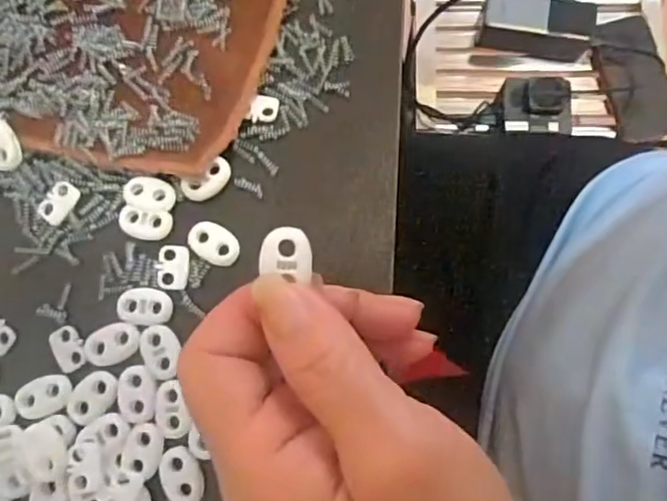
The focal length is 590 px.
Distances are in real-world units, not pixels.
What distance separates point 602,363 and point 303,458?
18.7 cm

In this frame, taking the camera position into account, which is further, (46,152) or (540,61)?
(540,61)

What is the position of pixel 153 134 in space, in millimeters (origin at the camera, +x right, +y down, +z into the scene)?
(-78, -50, 256)

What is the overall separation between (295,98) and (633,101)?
0.596 metres

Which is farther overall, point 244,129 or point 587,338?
point 587,338

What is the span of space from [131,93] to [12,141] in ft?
0.176

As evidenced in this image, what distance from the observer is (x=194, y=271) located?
0.246 meters

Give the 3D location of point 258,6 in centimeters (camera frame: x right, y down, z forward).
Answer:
(-3.4, -11.1, 26.8)

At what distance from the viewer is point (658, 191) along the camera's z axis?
0.341m

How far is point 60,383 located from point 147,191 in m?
0.085

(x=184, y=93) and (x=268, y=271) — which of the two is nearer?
(x=268, y=271)

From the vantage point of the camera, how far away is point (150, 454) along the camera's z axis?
231 millimetres

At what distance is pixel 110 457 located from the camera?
230mm

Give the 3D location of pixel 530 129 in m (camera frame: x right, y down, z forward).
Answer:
(0.222, -0.136, 0.663)

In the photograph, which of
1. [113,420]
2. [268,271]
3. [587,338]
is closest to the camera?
[268,271]

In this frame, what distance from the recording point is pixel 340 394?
146 millimetres

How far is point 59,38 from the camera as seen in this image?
0.268m

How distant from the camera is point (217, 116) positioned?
0.842ft

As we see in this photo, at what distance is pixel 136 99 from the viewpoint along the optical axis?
0.260 metres

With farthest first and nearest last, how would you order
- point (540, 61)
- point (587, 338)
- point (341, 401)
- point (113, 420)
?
1. point (540, 61)
2. point (587, 338)
3. point (113, 420)
4. point (341, 401)

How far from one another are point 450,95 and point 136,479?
614mm

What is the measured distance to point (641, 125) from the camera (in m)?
0.709
